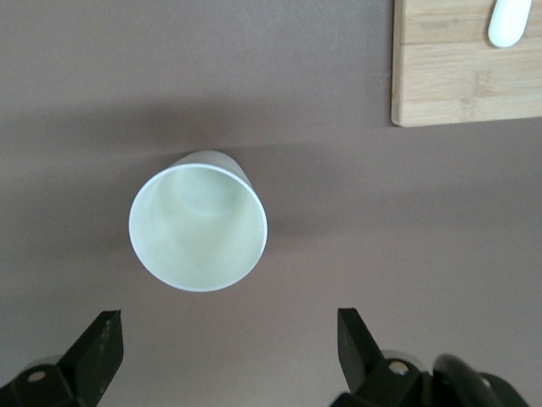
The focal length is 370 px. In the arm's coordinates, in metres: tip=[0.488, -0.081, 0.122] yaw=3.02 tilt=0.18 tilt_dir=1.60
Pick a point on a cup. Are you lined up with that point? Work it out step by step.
Cup: pixel (198, 217)
Spot straight below the gripper: (233, 226)
Error right in the picture ≈ -0.026 m
Error up in the picture ≈ 0.001 m
Picture right, in the arm's axes = (cos(yaw), sin(yaw)) = (cos(3.02), sin(3.02)) = (-0.993, 0.121)
Picture up, in the arm's axes = (-sin(yaw), cos(yaw)) = (-0.121, -0.993)
Move = error right * picture right + error up * picture up = -0.026 * (-0.993, 0.121) + 0.001 * (-0.121, -0.993) = (0.026, -0.004) m
Target = tip + move = (0.488, -0.081) + (0.026, -0.004) = (0.514, -0.085) m
Distance to move = sqrt(0.026^2 + (-0.004)^2) = 0.026 m
Lined up (within 0.02 m)? 0.026 >= 0.02, so no
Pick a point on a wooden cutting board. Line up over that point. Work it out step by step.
Wooden cutting board: pixel (452, 78)
Spot straight below the gripper: (233, 226)
Error right in the picture ≈ 0.154 m
Error up in the picture ≈ 0.099 m
Picture right, in the arm's axes = (cos(yaw), sin(yaw)) = (cos(3.02), sin(3.02)) = (-0.993, 0.121)
Picture up, in the arm's axes = (-sin(yaw), cos(yaw)) = (-0.121, -0.993)
Move = error right * picture right + error up * picture up = 0.154 * (-0.993, 0.121) + 0.099 * (-0.121, -0.993) = (-0.165, -0.080) m
Target = tip + move = (0.488, -0.081) + (-0.165, -0.080) = (0.323, -0.161) m
Distance to move = sqrt((-0.165)^2 + (-0.080)^2) = 0.183 m
Already lined up (within 0.02 m)? 0.183 >= 0.02, so no
